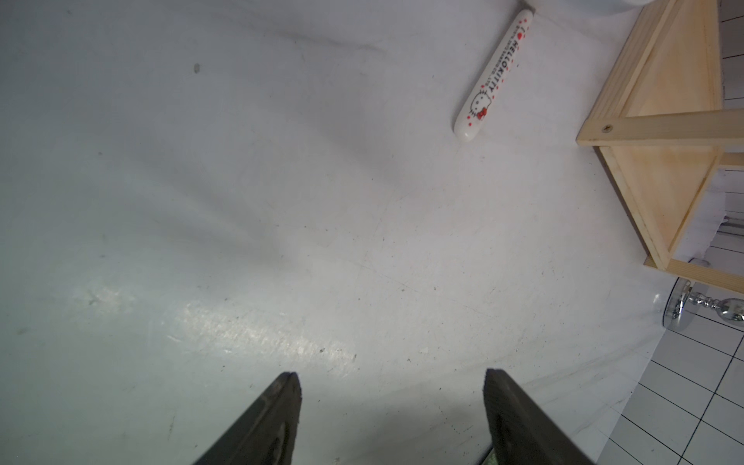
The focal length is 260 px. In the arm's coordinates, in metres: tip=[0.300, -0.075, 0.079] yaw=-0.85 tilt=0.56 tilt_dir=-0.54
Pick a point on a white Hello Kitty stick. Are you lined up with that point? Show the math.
White Hello Kitty stick: at (474, 112)
Spot straight below the gripper: (325, 297)
Offset right in the picture ~ 0.095 m
Offset up in the picture ~ 0.095 m
Picture right, in the arm's axes = (cos(yaw), sin(yaw)) = (cos(-0.85), sin(-0.85)) = (0.660, -0.751)
Picture up, in the arm's axes = (-sin(yaw), cos(yaw)) = (0.751, 0.660)
Move = offset right * picture right + offset up * picture up = 0.095 * (0.660, -0.751) + 0.095 * (0.751, 0.660) = (0.134, -0.009) m
New position = tip + move = (0.300, -0.075) + (0.134, -0.009) = (0.434, -0.084) m
Length of the move = sqrt(0.134**2 + (-0.009)**2) = 0.134 m
Lined up (within 0.02 m)? 0.134 >= 0.02, so no
